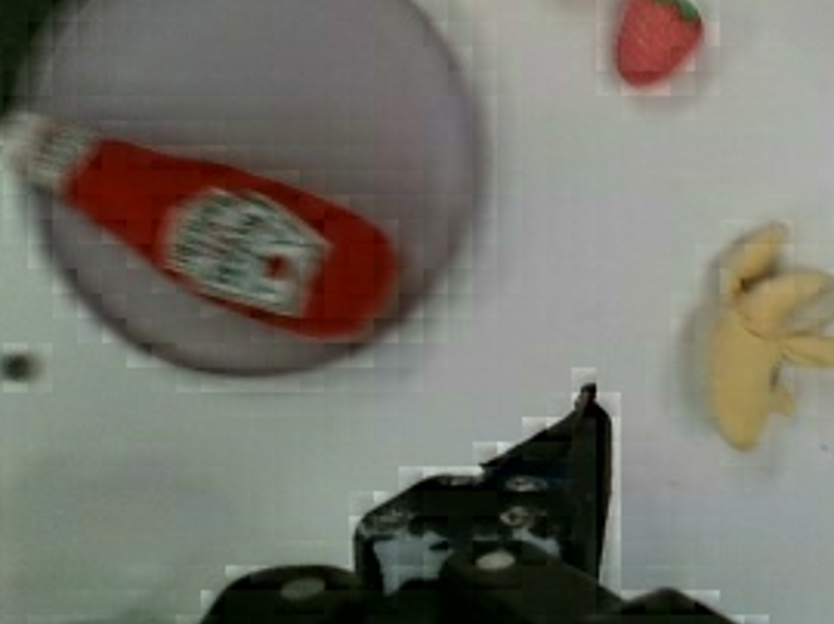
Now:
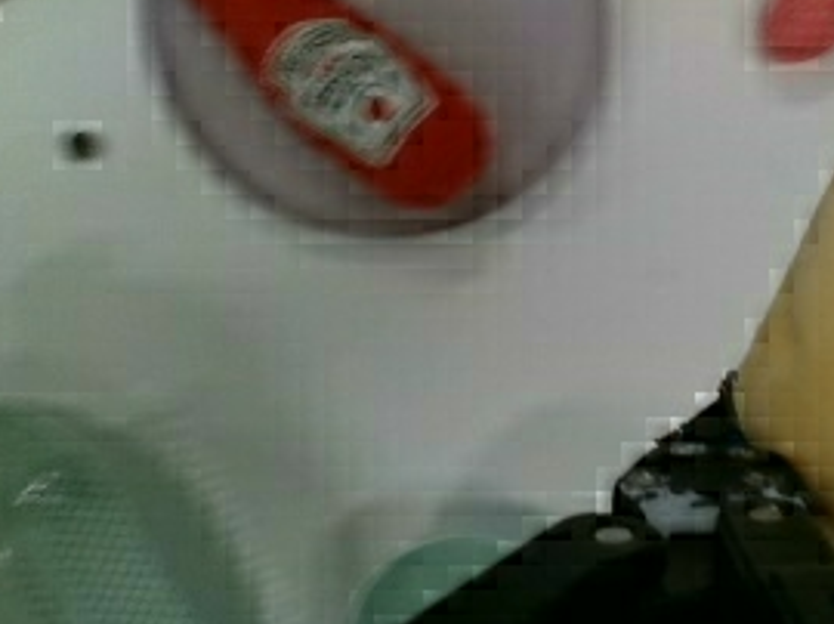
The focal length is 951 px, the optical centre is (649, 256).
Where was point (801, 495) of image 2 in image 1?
on the gripper
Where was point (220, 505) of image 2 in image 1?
hidden
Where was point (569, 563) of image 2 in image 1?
on the gripper
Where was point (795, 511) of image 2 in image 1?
on the gripper
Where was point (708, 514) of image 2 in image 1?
on the gripper
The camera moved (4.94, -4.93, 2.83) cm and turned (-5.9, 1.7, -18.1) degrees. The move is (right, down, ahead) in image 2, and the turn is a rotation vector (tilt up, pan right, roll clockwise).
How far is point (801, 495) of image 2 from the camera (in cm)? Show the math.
In image 1: it moves with the camera, so can't triangulate
Depth by eye ≈ 12.3 cm
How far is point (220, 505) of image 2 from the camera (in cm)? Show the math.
In image 1: hidden, so can't triangulate
Depth by eye ≈ 53.0 cm
